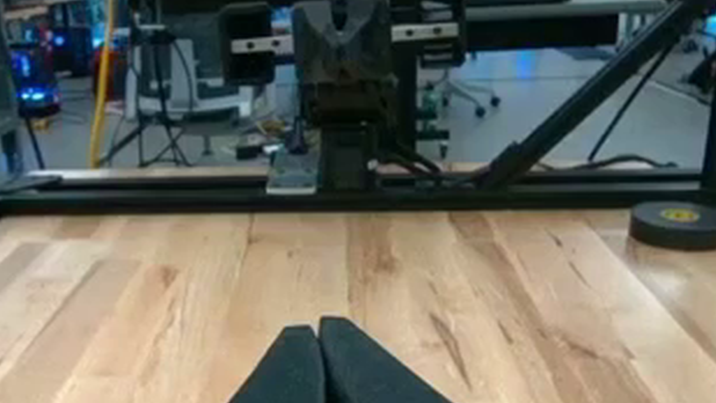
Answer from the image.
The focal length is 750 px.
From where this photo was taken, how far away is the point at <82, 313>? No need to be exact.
Roughly 22 in.
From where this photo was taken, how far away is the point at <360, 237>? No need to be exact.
Roughly 28 in.
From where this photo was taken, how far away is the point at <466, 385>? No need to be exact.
Roughly 18 in.
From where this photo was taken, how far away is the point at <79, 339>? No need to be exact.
Roughly 20 in.
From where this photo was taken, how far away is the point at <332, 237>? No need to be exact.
Roughly 28 in.
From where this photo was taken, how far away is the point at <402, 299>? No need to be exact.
Roughly 23 in.
